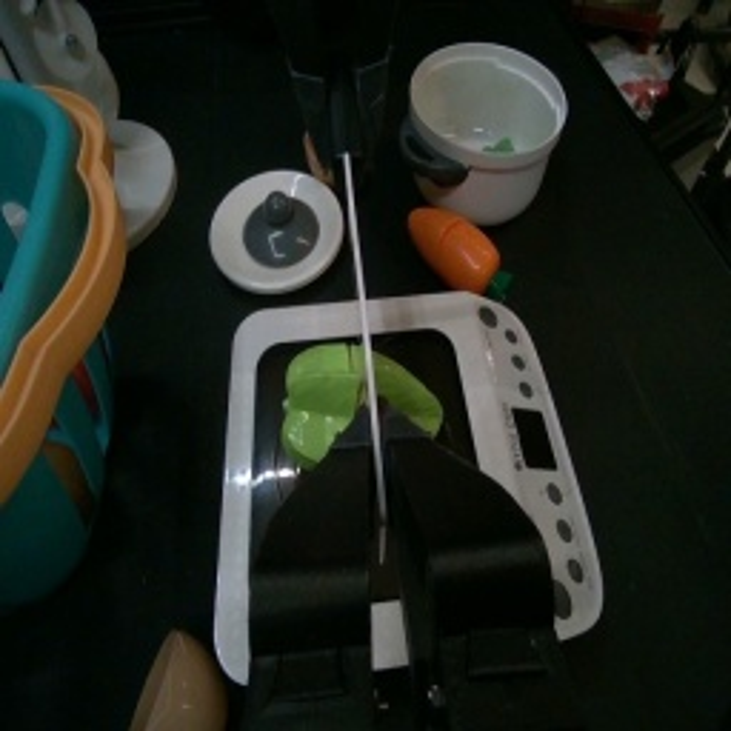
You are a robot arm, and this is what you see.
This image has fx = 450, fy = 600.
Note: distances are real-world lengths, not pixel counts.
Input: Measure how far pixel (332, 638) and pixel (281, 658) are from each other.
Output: 0.8 centimeters.
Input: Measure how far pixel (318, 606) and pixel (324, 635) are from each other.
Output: 0.3 centimeters.
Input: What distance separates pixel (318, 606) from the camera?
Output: 7.1 centimeters.
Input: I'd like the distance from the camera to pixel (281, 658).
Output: 7.1 centimeters.
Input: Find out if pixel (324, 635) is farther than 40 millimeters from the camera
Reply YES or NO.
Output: YES.
